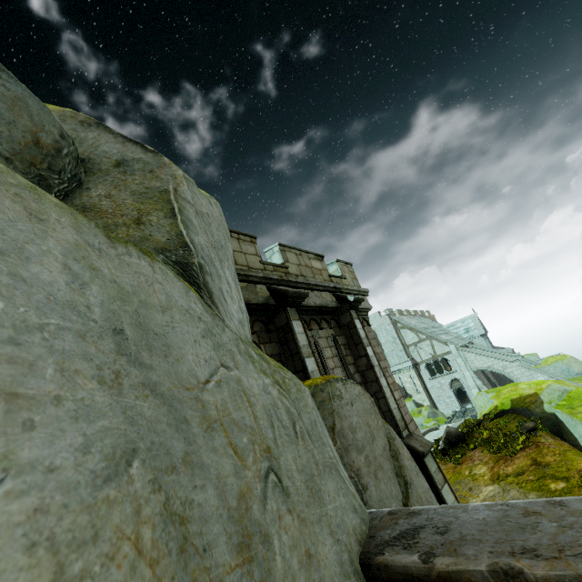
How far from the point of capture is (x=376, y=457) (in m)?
4.61

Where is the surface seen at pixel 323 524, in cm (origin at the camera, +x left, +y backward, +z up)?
(-20, -181, -145)

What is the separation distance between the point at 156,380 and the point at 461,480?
57.0ft

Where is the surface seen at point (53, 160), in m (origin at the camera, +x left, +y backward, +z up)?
(1.95, -2.39, 1.07)

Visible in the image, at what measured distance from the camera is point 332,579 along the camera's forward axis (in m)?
1.58

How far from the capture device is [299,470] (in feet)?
6.27

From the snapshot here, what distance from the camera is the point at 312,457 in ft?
7.06

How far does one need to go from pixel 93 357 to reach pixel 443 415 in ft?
122

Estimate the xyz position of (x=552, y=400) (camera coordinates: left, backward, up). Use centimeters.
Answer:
(-1292, -1438, -541)

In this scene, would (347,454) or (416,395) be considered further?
(416,395)

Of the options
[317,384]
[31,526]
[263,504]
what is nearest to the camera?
[31,526]

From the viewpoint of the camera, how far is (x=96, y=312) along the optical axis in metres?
1.19

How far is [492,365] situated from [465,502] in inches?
948

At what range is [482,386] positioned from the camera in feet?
105

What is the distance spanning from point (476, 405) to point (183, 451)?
33.6m

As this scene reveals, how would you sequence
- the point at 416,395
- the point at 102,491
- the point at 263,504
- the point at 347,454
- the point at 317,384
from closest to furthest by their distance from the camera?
the point at 102,491, the point at 263,504, the point at 347,454, the point at 317,384, the point at 416,395

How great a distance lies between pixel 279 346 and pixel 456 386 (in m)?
34.7

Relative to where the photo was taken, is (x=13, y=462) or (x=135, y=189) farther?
(x=135, y=189)

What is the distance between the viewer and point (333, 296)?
31.0 feet

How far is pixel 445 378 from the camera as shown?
3447 cm

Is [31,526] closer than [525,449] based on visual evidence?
Yes

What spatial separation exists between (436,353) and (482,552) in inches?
1496

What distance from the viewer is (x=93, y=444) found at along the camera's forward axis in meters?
0.86
